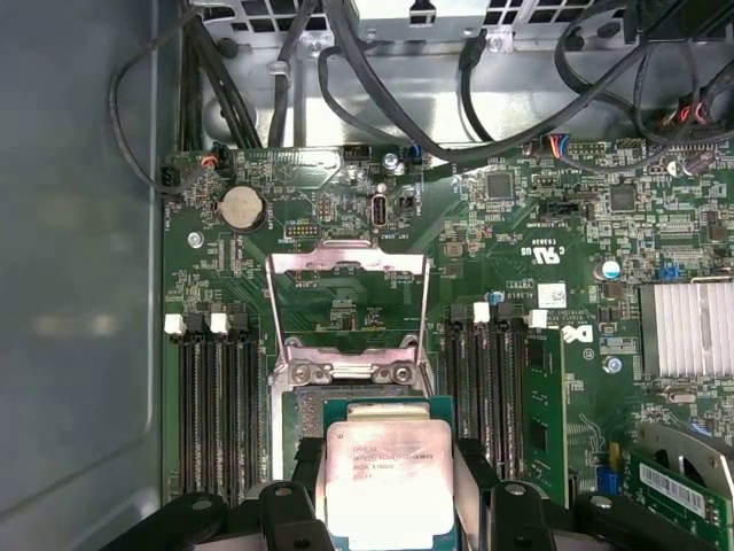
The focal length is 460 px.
Is the cpu cover at pixel (345, 262) set back farther from the camera than point (25, 311)?
=> Yes
What's the length of the vector from point (196, 183) to the cpu cover at pixel (345, 262)?
=> It comes to 8.3 cm.
What depth does the camera see point (562, 452) at?
=> About 17.6 cm.
Estimate, in the real 3D scene, the distance from point (708, 63) to the motherboard at pixel (345, 195).
=> About 18.2 cm apart.
Quick check: how far is point (44, 411) from point (25, 311)?
=> The distance is about 3.3 cm.
Using depth, how far is point (211, 439) from point (562, 452)?
=> My estimate is 15.2 cm.
How far from the camera would you say the motherboard at pixel (345, 195) is?
=> 21.8 cm from the camera.
What is the depth value of point (196, 183)?
=> Approximately 22.1 cm.
